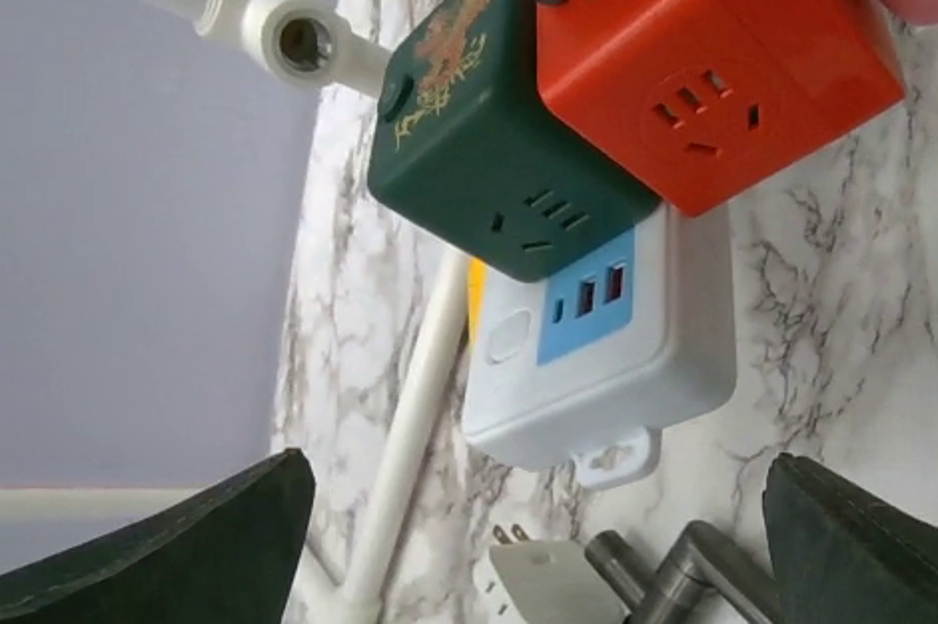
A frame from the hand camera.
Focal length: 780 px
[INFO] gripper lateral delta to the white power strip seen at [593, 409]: 1.1 centimetres to the right
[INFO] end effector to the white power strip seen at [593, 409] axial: 4.0 centimetres
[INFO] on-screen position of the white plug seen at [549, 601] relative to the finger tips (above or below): below
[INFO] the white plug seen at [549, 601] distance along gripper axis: 7.3 centimetres
